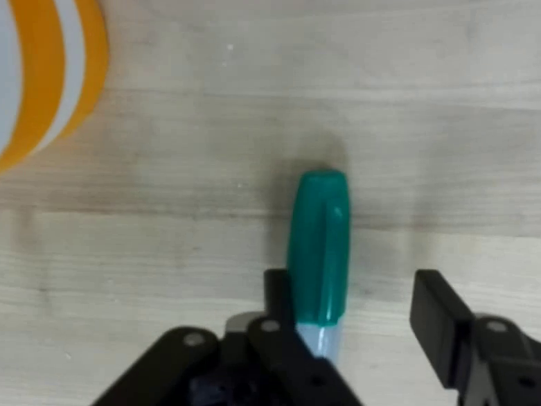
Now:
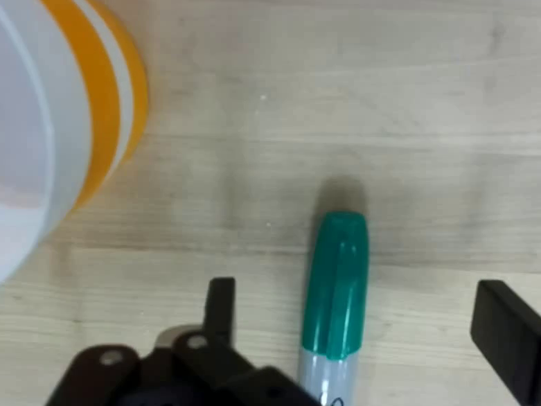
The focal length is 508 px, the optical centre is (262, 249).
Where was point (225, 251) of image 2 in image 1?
[194, 214]
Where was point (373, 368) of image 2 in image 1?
[354, 339]
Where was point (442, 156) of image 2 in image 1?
[422, 110]
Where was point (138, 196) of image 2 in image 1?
[102, 156]
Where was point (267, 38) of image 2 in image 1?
out of view
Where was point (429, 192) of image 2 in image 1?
[409, 149]
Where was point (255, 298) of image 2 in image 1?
[228, 265]
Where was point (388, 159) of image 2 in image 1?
[364, 113]
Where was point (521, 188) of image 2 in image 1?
[507, 145]
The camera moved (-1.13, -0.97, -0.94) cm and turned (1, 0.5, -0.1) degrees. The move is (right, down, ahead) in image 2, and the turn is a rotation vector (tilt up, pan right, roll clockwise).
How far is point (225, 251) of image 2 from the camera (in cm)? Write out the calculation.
In image 1: (194, 214)
Lens distortion: small
With the camera's turn undone = (194, 214) rotated by (-1, -0.5, 0.1) degrees = (190, 223)
Parallax in x = 190 − 225 = -35 px
Pixels from centre = 190 − 262 = -72 px
Depth = (focal length × move right − pixels from centre × move ahead) / parallax = (508 × (-1.13) − (-72) × (-0.94)) / (-35) = (-574.04 − 67.68) / (-35) = -641.72 / (-35) = 18.3 cm
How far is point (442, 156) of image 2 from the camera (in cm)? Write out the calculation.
In image 1: (422, 110)
Lens distortion: small
With the camera's turn undone = (422, 110) rotated by (-1, -0.5, 0.1) degrees = (417, 120)
Parallax in y = 120 − 156 = -36 px
Pixels from centre = 120 − 249 = -129 px
Depth = (focal length × move down − pixels from centre × move ahead) / parallax = (508 × (-0.97) − (-129) × (-0.94)) / (-36) = (-492.76 − 121.26) / (-36) = -614.02 / (-36) = 17.1 cm
